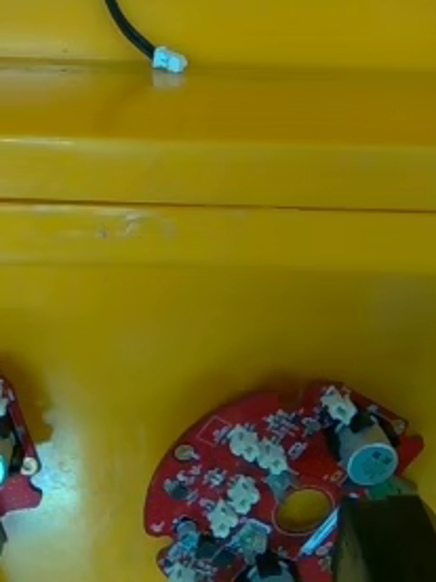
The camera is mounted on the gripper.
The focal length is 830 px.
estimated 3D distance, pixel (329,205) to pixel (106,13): 9 centimeters
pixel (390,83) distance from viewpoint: 23 centimeters
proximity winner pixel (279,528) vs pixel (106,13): pixel (106,13)
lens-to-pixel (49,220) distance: 18 centimeters
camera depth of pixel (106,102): 20 centimeters
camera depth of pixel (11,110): 19 centimeters
